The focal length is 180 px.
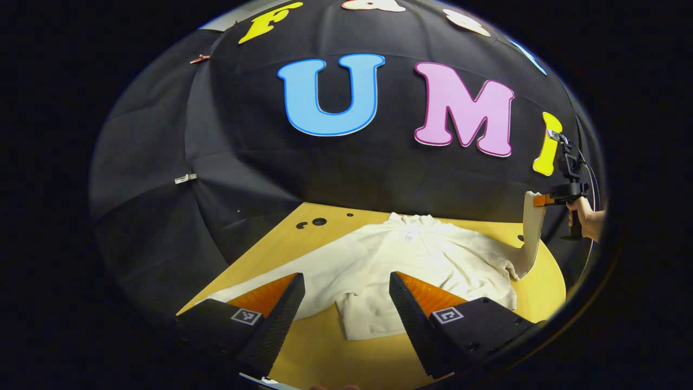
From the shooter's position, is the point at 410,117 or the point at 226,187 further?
the point at 226,187

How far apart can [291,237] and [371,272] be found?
286mm

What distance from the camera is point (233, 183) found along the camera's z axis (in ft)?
2.109

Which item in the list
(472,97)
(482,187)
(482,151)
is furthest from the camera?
(482,187)

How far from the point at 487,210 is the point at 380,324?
2.049 ft

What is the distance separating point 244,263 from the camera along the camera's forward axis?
40.2 cm

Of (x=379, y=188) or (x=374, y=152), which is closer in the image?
(x=374, y=152)

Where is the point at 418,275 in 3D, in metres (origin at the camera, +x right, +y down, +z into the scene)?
(0.179, 0.211, 0.359)

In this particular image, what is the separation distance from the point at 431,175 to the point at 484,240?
0.329m

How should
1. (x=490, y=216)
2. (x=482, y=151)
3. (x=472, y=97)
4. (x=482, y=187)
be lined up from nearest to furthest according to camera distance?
(x=472, y=97) → (x=482, y=151) → (x=482, y=187) → (x=490, y=216)

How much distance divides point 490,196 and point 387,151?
442 millimetres

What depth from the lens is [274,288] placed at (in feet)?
0.362

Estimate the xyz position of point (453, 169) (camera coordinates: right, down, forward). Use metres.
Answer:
(0.348, -0.108, 0.474)

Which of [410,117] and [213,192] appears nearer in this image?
[410,117]

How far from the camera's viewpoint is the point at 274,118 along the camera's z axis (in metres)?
0.509

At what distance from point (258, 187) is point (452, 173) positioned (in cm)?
76.6

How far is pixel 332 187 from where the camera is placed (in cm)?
66.1

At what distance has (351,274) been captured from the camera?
36.9 centimetres

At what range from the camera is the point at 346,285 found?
1.098ft

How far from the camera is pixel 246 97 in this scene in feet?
1.527

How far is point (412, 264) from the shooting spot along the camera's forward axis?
15.78 inches

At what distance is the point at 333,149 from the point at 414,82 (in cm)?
35.4

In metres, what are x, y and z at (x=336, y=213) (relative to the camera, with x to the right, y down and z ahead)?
(-0.035, 0.064, 0.678)
